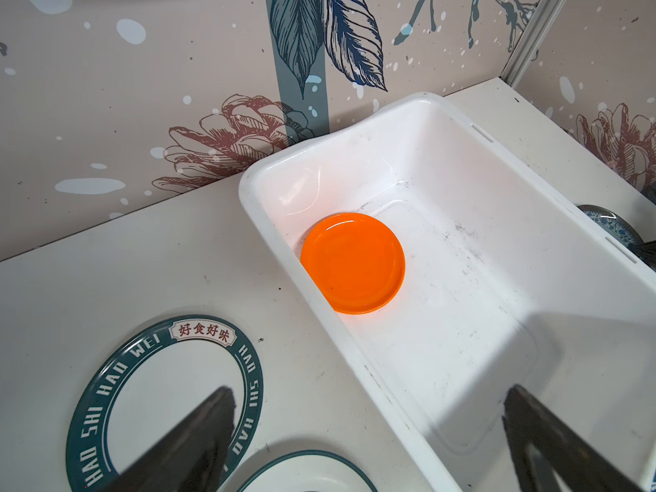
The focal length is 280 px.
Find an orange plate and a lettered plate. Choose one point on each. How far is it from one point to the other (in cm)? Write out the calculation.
Orange plate: at (352, 251), depth ≈ 41.5 cm
Lettered plate: at (191, 354), depth ≈ 32.9 cm
Gap across the image ≈ 21.7 cm
Depth gap = 41.5 − 32.9 = 8.6 cm
Distance = √(gap across the image² + depth gap²) = √(21.7² + 8.6²) = 23.3 cm
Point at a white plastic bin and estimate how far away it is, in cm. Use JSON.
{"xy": [527, 301], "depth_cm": 41.8}
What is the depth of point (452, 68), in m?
0.643
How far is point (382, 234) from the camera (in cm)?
43.0
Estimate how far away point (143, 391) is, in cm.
30.6
